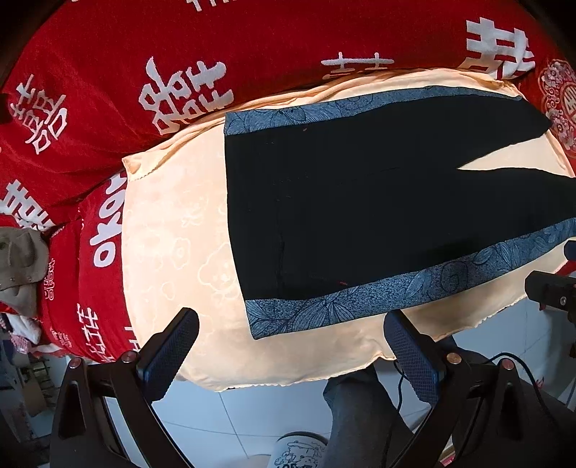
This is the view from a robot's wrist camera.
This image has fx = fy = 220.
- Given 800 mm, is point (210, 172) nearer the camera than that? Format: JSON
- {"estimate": true}
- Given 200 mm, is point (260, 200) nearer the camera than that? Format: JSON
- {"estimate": false}
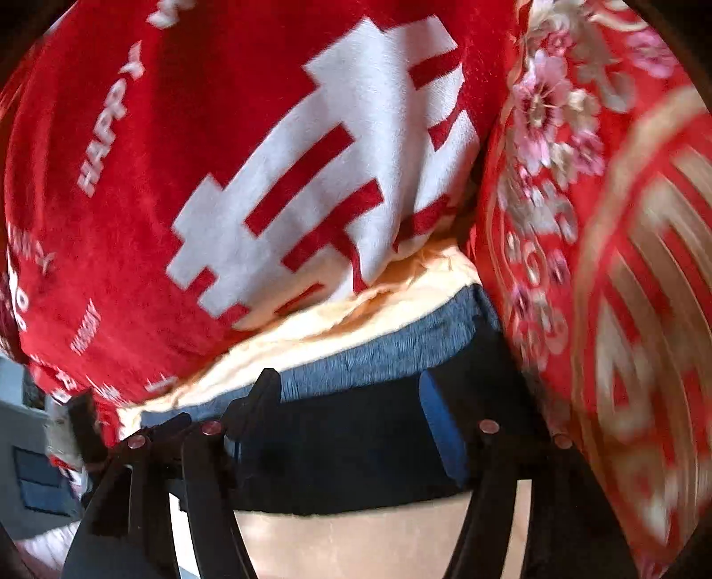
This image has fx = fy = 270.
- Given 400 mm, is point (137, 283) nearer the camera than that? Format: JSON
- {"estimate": true}
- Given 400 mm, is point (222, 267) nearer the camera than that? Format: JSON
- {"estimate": true}
